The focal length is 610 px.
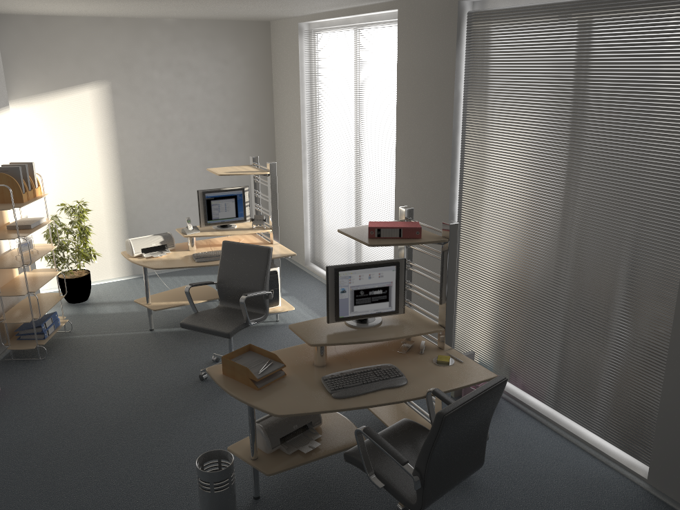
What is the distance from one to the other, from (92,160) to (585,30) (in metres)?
5.41

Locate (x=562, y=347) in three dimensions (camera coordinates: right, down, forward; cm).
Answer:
(155, 64, 426)

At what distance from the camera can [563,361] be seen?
426 cm

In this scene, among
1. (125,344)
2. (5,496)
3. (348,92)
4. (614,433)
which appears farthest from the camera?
(348,92)

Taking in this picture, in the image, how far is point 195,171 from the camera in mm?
7569

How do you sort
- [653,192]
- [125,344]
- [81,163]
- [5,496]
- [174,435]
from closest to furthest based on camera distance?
1. [653,192]
2. [5,496]
3. [174,435]
4. [125,344]
5. [81,163]

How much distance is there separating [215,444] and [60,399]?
147cm

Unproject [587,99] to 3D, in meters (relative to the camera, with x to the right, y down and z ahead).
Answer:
(1.53, -0.96, 3.77)

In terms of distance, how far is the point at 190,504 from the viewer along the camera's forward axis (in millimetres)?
3640

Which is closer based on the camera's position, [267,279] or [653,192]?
[653,192]

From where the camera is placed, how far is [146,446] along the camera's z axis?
4200 mm

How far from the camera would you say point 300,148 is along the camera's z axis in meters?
7.32

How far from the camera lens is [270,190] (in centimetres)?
609

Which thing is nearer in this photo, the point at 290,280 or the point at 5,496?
the point at 5,496

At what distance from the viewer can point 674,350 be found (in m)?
3.43

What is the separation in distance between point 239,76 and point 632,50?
5098 mm

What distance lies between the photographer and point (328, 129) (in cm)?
681

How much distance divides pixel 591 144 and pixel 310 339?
2115mm

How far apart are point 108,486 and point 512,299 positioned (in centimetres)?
306

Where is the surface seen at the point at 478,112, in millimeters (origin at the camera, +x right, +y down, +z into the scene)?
(1052, -1078, 4628)

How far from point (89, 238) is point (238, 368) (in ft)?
13.1

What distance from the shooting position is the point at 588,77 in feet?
12.2
